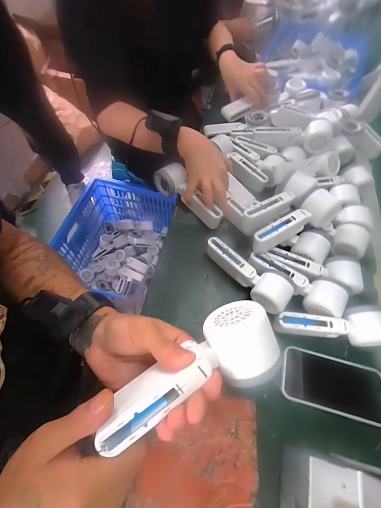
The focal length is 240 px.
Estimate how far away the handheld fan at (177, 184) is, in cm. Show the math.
Opposite edges: (160, 168), (218, 226)
Physical span ≈ 16.5 cm
Span in the image = √((218 - 160)² + (226 - 168)²) = 82 px
Distance = focal length · physical span / span in the image = 240 · 16.5 / 82 = 48.3 cm
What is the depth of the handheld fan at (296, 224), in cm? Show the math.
Opposite edges: (254, 253), (334, 197)
Physical span ≈ 16.8 cm
Span in the image = √((334 - 254)² + (253 - 197)²) = 98 px
Distance = focal length · physical span / span in the image = 240 · 16.8 / 98 = 41.1 cm
